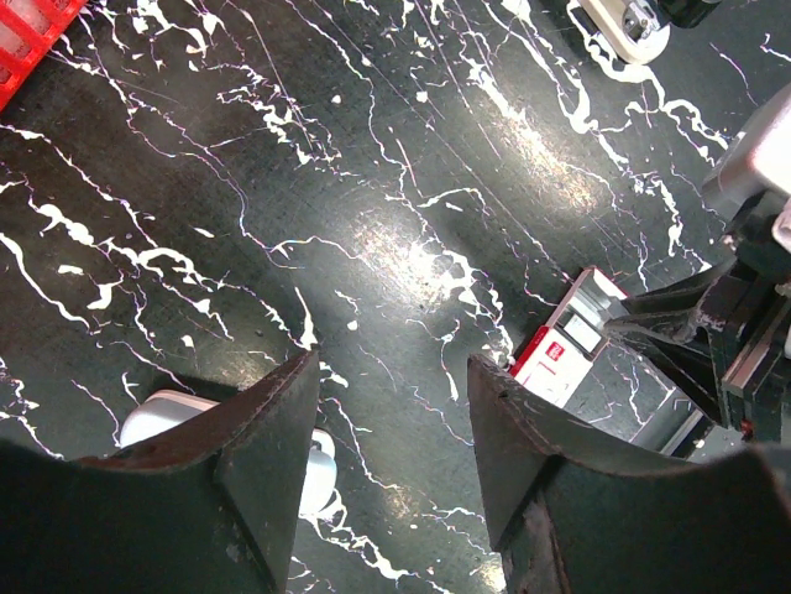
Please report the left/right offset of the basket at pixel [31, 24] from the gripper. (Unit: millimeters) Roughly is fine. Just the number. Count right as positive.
-157
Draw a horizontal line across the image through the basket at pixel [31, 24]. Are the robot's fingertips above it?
no
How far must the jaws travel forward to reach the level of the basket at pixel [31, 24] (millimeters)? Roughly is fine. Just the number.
143
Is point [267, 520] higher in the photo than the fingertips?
no
